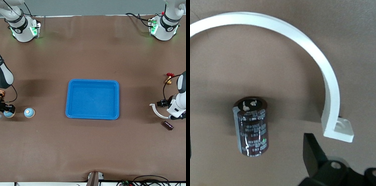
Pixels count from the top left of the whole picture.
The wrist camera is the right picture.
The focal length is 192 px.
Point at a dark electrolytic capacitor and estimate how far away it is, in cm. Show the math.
Location: (252, 130)
Endpoints: (249, 96), (252, 156)
Span in pixels = √((252 − 249)² + (156 − 96)²) = 60 px
Physical span ≈ 5.3 cm
Depth = focal length × physical span ÷ span in pixels = 192 × 5.3 ÷ 60 = 17.0 cm
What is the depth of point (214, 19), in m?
0.133
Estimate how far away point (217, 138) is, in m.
0.203
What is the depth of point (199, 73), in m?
0.175
